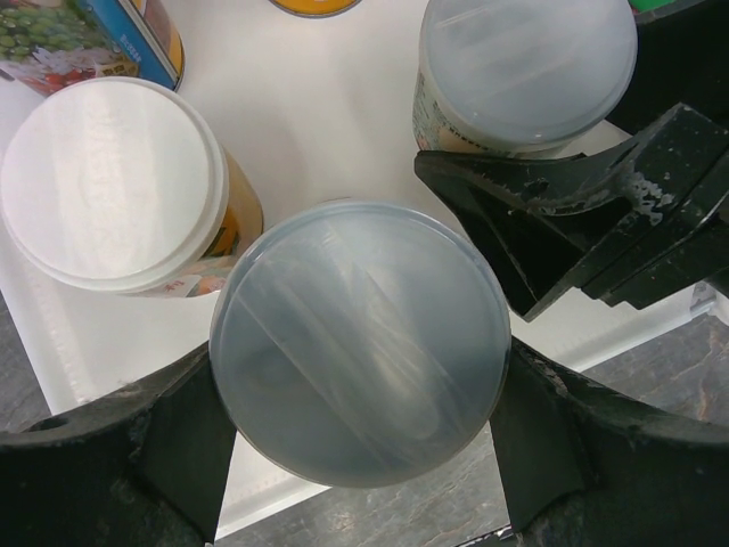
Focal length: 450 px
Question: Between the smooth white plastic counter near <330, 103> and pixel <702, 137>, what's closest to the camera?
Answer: pixel <702, 137>

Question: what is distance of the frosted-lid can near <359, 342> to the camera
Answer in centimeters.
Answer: ~10.3 cm

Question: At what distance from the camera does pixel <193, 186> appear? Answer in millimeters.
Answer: ~126 mm

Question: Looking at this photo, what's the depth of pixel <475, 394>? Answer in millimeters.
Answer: ~108 mm

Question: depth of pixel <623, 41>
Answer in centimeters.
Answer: ~13.2 cm

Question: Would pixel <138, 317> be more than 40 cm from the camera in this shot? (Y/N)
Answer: N

